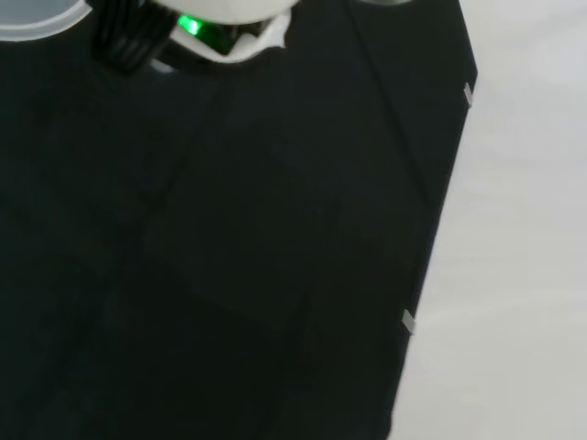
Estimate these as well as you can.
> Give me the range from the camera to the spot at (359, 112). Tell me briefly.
The range from the camera to the spot at (359, 112) is 65.9 centimeters.
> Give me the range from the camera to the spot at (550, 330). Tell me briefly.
The range from the camera to the spot at (550, 330) is 72.0 centimeters.
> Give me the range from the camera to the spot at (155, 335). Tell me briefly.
The range from the camera to the spot at (155, 335) is 40.0 centimeters.
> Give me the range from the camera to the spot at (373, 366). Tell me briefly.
The range from the camera to the spot at (373, 366) is 69.8 centimeters.
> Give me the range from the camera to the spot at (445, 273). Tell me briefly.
The range from the camera to the spot at (445, 273) is 82.3 centimeters.
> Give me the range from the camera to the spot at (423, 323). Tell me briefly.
The range from the camera to the spot at (423, 323) is 79.8 centimeters.
